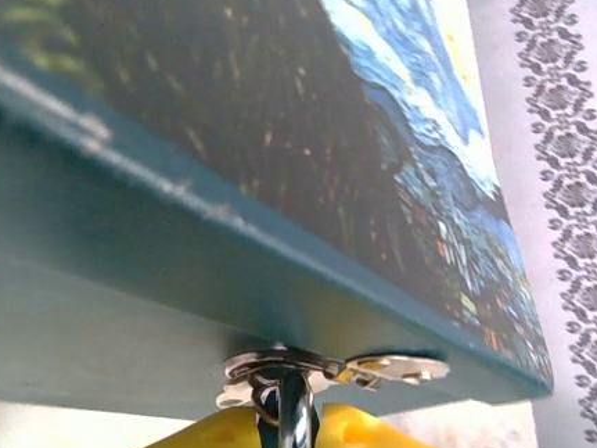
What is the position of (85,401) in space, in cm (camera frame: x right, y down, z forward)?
(-4.6, 3.8, 11.5)

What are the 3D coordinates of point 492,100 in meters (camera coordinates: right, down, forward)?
(0.244, -0.155, 0.696)

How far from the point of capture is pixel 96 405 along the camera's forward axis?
0.397ft

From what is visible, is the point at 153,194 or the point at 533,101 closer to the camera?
the point at 153,194

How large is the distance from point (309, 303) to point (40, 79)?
35 millimetres

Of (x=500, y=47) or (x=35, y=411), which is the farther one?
(x=500, y=47)

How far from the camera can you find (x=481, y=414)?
40.6 cm

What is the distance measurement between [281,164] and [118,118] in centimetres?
1.9

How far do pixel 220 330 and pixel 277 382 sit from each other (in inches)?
0.48

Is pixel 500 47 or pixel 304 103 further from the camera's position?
pixel 500 47

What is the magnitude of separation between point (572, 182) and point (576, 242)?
69 mm

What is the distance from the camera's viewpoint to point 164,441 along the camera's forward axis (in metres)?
0.076

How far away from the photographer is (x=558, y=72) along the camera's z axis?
660mm

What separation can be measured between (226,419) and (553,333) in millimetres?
631

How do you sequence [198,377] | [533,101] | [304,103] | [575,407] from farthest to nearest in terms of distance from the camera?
[533,101], [575,407], [198,377], [304,103]

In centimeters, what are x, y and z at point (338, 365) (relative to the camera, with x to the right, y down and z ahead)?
(0.6, 2.1, 8.2)

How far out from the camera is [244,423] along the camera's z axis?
0.083 metres

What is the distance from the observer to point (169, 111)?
0.044 m

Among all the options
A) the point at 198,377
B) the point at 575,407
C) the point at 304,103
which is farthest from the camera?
the point at 575,407

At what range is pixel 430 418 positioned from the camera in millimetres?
315

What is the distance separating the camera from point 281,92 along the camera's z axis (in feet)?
0.199

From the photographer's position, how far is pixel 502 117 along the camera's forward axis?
0.688 meters

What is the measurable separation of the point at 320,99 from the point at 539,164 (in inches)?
25.93
